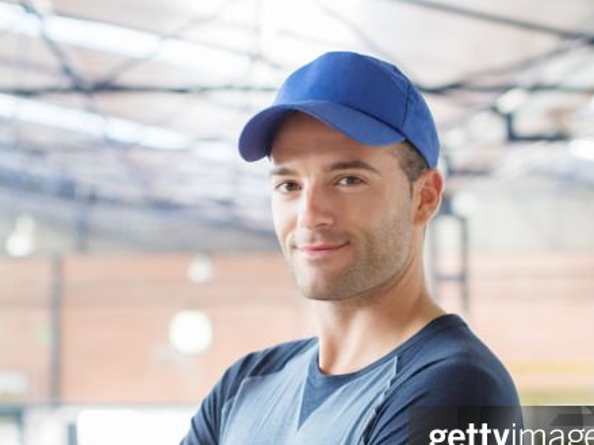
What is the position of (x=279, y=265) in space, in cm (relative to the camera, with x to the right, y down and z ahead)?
(-34, 83, 1867)

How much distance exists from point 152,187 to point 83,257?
3411 mm

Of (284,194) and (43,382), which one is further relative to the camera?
(43,382)

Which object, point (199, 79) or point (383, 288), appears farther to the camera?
point (199, 79)

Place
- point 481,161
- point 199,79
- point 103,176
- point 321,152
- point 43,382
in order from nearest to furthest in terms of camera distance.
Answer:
point 321,152
point 199,79
point 481,161
point 103,176
point 43,382

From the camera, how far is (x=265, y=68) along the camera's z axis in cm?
803

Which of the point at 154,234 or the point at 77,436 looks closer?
the point at 77,436

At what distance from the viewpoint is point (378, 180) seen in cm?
123

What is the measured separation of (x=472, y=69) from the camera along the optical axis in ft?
24.9

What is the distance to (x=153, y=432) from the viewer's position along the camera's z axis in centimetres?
1164

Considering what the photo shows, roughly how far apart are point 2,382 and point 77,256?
362cm

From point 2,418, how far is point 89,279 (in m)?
8.65

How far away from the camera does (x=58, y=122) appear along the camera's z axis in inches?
465

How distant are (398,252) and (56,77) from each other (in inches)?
351

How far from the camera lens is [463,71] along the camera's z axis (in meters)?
7.64

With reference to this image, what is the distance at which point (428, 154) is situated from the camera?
4.26 ft

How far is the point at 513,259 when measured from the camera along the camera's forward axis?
1855 centimetres

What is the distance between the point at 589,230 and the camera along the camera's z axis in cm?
1858

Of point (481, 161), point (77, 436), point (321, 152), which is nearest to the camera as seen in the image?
point (321, 152)

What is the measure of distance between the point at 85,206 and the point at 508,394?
17.3m

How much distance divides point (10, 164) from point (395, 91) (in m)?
14.8

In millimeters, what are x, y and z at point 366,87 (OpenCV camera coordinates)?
(83, -163, 1213)

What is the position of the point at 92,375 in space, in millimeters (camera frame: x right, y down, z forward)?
(-3886, 2905, 18452)
